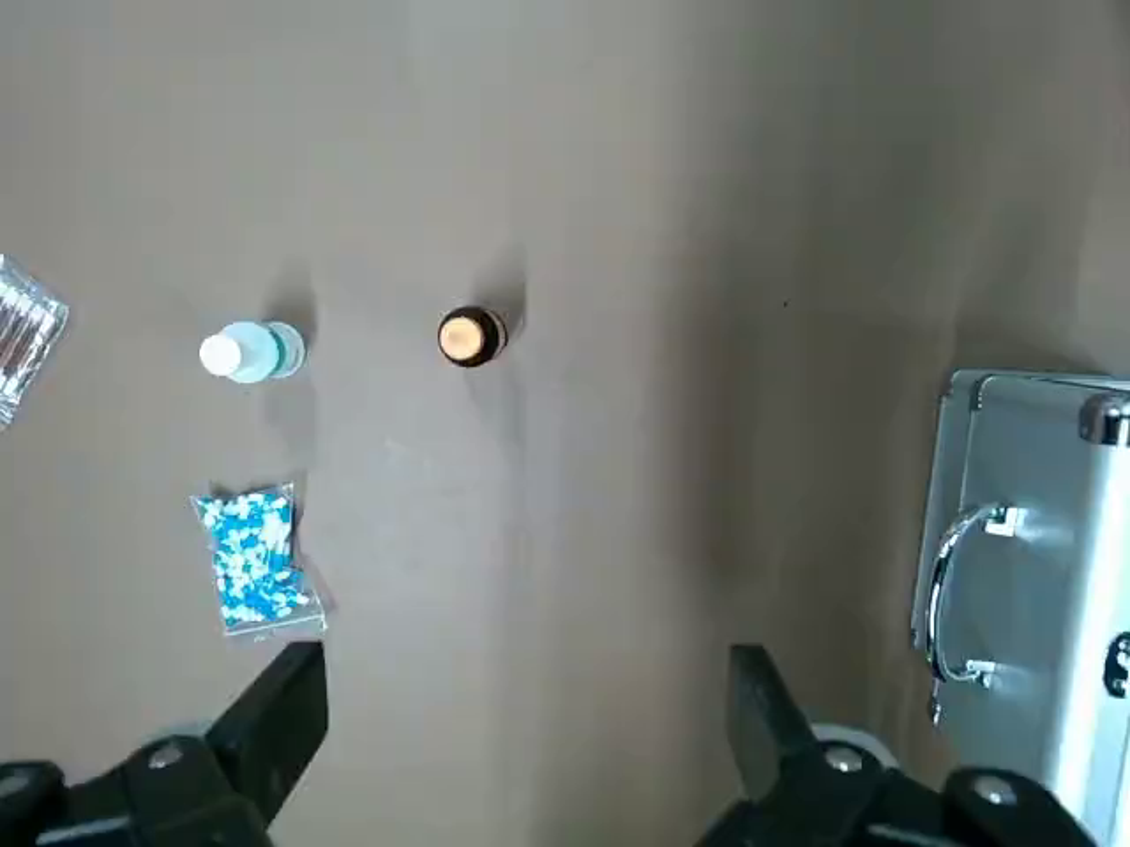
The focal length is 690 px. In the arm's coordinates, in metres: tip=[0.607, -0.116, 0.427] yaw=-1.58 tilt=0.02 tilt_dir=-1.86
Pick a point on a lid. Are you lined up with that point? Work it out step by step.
Lid: pixel (1042, 563)
Where the gripper would land: (559, 427)
Error right in the picture: about 0.260 m
Error up in the picture: about -0.048 m
Picture right, in the arm's axes = (cos(yaw), sin(yaw)) = (cos(-1.58), sin(-1.58)) = (-0.009, -1.000)
Picture up, in the arm's axes = (-sin(yaw), cos(yaw)) = (1.000, -0.009)
Move = error right * picture right + error up * picture up = 0.260 * (-0.009, -1.000) + (-0.048) * (1.000, -0.009) = (-0.050, -0.260) m
New position = tip + move = (0.607, -0.116) + (-0.050, -0.260) = (0.557, -0.376) m
Distance to move = sqrt((-0.050)^2 + (-0.260)^2) = 0.265 m
Lined up (within 0.02 m)? 0.265 >= 0.02, so no
